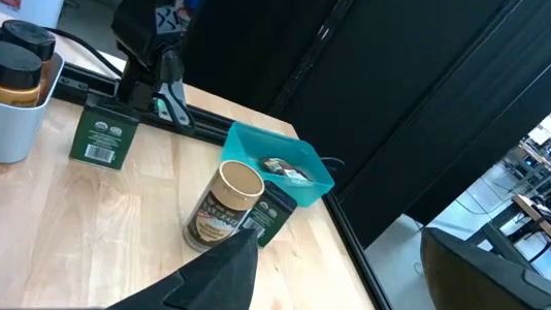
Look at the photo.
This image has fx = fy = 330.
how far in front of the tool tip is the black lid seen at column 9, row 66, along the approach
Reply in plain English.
The approach-axis offset between the TCP and the black lid seen at column 9, row 66 is 8.5 in.
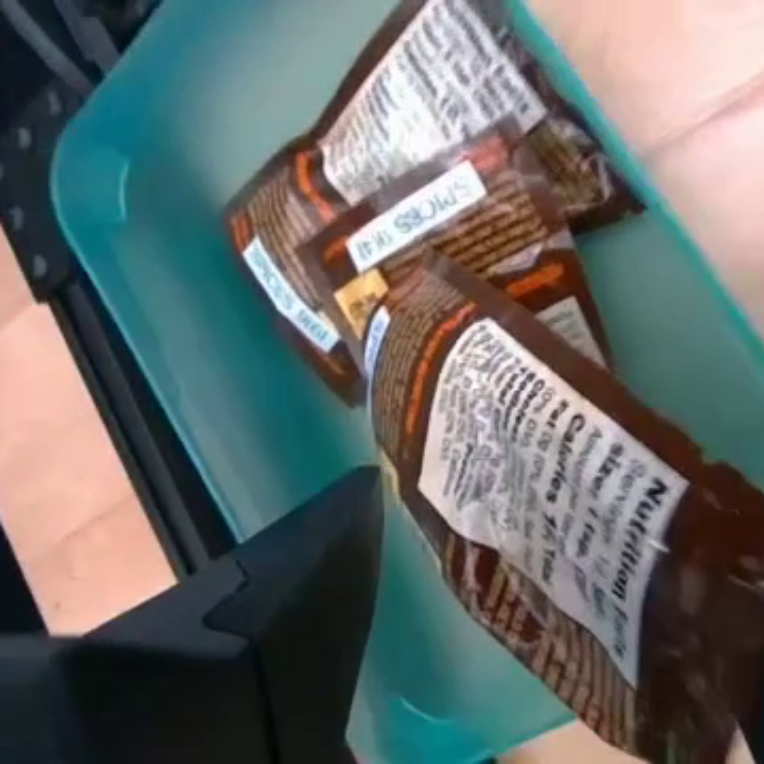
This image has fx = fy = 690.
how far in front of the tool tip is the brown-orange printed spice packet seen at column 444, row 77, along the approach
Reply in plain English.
The approach-axis offset between the TCP and the brown-orange printed spice packet seen at column 444, row 77 is 3.5 in.
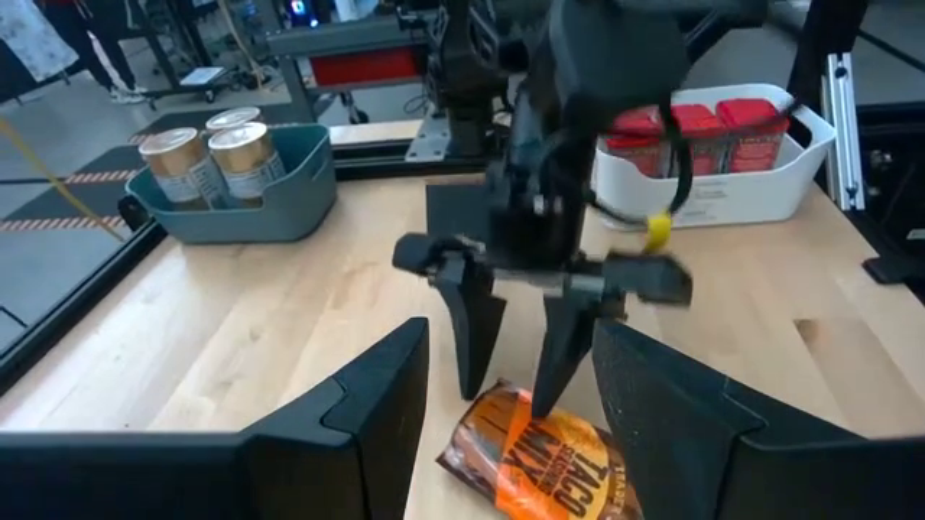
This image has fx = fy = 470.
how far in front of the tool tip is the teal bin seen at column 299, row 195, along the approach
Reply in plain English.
The approach-axis offset between the TCP and the teal bin seen at column 299, row 195 is 15.2 in.
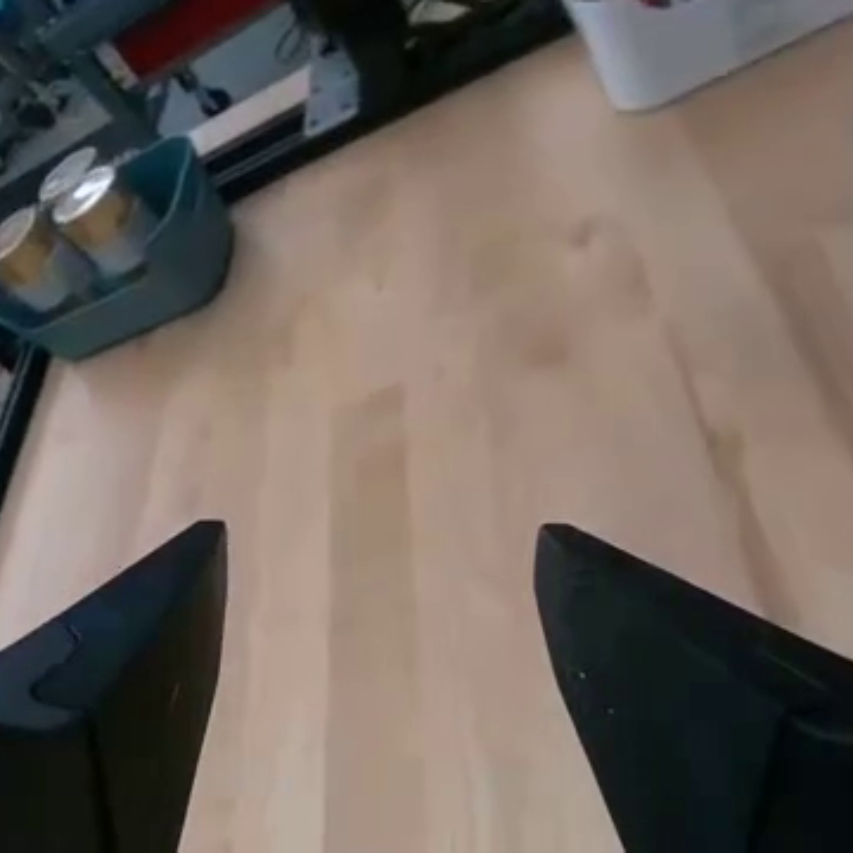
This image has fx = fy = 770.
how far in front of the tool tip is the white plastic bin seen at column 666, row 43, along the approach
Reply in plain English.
The approach-axis offset between the TCP and the white plastic bin seen at column 666, row 43 is 15.1 in.
